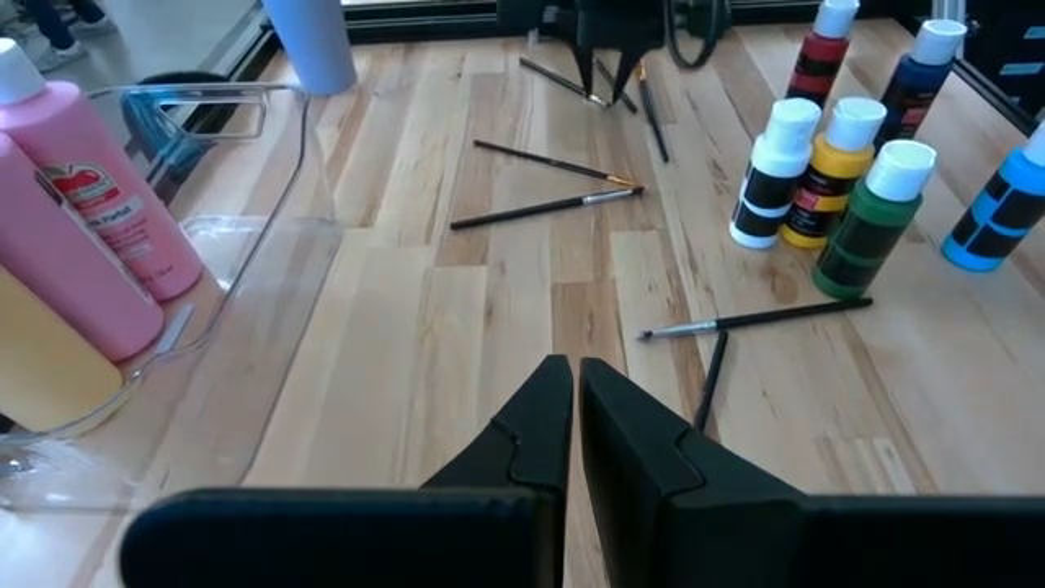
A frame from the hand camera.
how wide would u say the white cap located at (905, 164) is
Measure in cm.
2.6 cm

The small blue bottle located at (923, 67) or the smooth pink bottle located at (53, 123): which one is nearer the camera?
The smooth pink bottle

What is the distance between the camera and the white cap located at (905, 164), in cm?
27.0 cm

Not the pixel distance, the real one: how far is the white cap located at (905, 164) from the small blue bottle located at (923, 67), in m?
0.173 m

